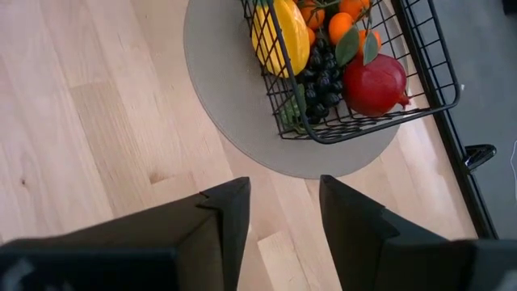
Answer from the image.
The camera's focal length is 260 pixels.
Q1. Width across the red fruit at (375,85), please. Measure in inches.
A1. 3.1

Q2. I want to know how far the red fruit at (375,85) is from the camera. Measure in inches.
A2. 12.9

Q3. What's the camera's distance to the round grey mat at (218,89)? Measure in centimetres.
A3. 33.8

